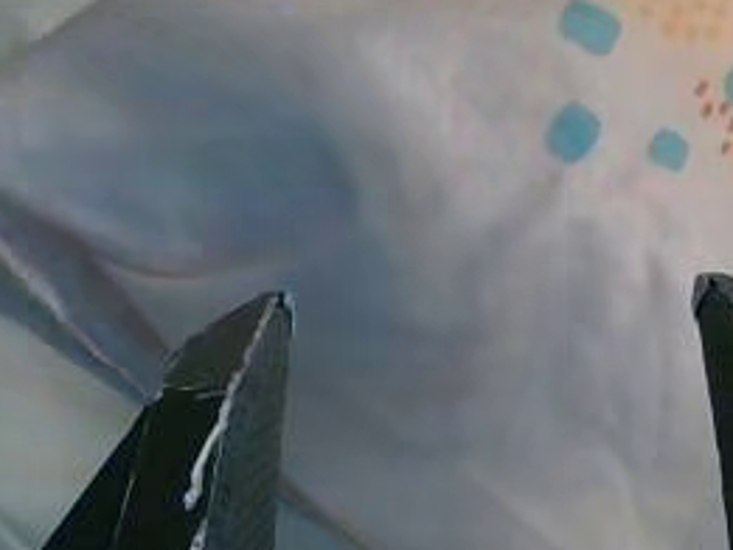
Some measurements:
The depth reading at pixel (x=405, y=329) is 0.381 m.
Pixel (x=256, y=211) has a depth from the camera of 0.384 m.
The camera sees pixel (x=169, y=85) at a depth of 0.402 m.
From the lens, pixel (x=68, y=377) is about 0.427 m away.
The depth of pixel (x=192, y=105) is 0.397 m.
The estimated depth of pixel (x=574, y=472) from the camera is 0.396 m.
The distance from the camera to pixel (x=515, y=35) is 0.418 m.
